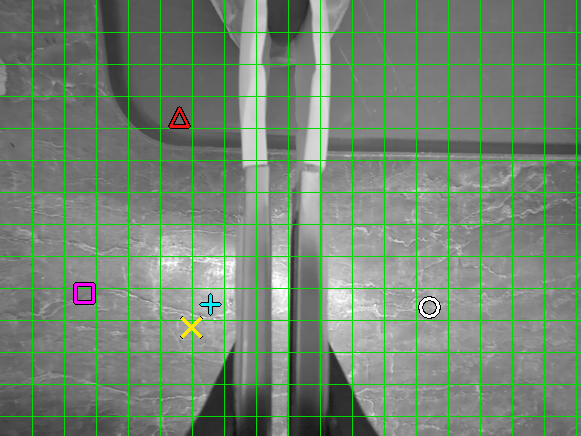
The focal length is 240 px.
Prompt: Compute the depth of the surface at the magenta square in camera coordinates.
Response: 6.0 in.

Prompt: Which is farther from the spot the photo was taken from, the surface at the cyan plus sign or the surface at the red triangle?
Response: The surface at the cyan plus sign.

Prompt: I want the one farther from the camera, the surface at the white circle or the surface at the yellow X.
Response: The surface at the white circle.

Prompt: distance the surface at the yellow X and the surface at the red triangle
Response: 5.3 in.

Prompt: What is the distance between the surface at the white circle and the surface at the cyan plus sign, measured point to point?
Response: 7.0 in.

